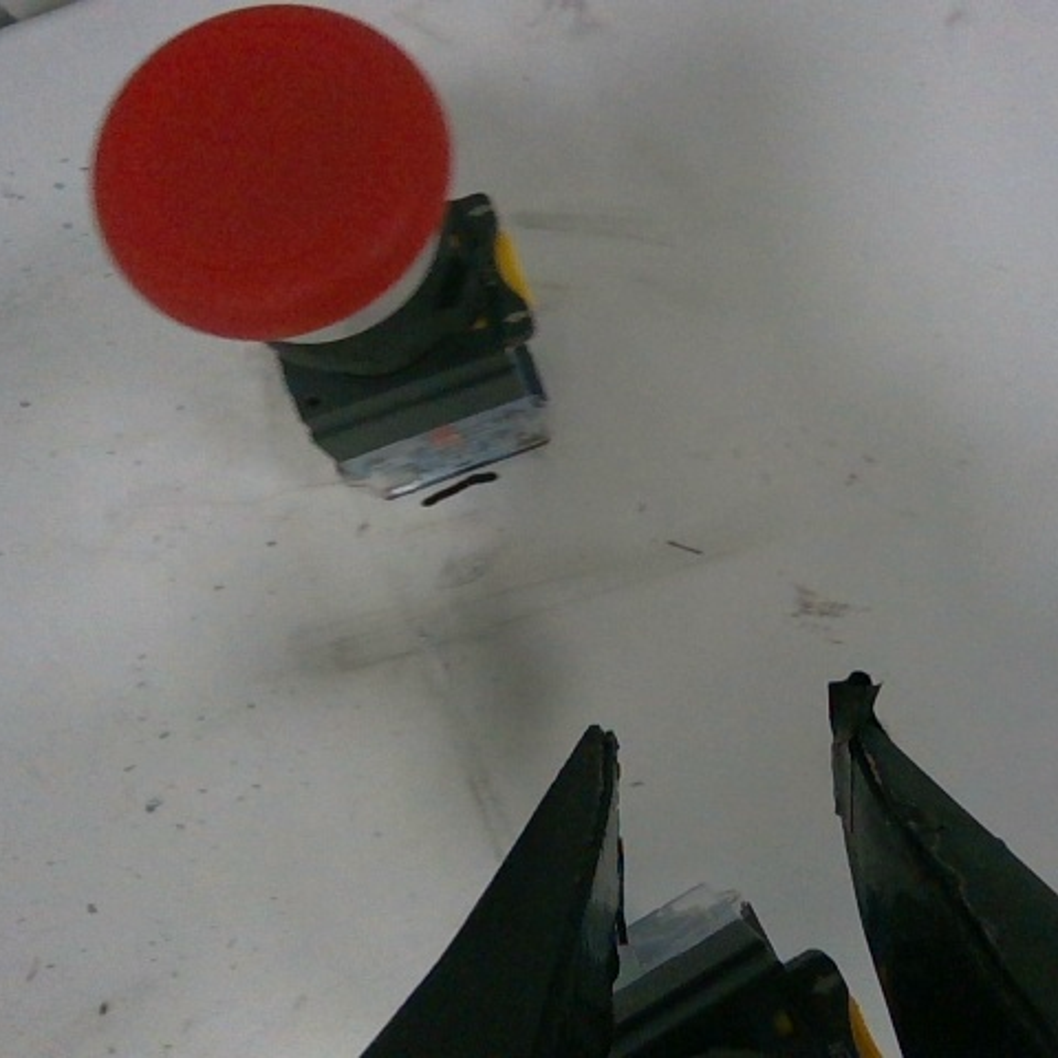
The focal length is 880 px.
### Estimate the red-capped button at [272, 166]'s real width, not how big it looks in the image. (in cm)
roughly 3.8 cm

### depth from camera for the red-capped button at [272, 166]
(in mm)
roughly 93 mm

